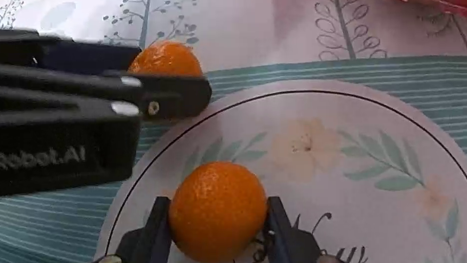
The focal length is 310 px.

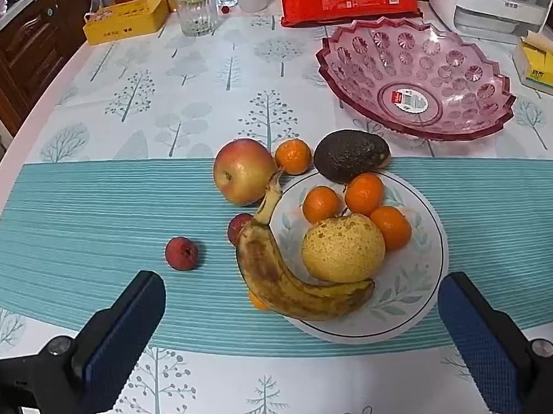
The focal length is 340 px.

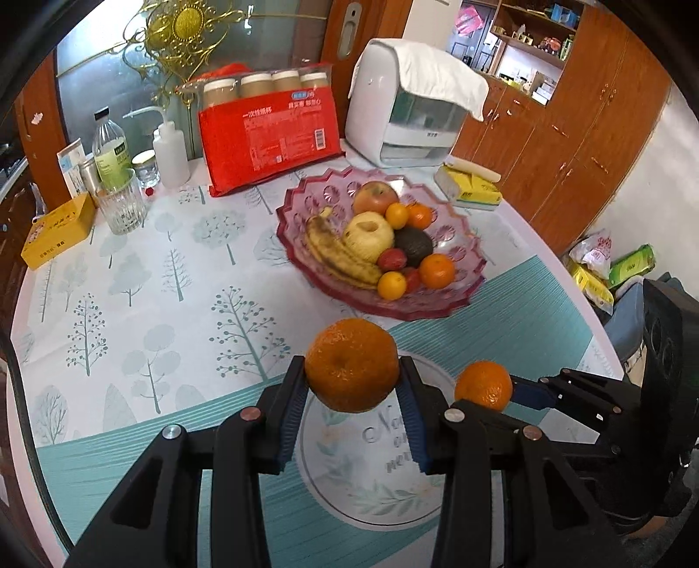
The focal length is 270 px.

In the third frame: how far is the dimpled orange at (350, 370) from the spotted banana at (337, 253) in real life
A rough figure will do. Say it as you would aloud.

twenty-two centimetres

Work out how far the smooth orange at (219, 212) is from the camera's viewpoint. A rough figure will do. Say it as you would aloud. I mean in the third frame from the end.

ten centimetres

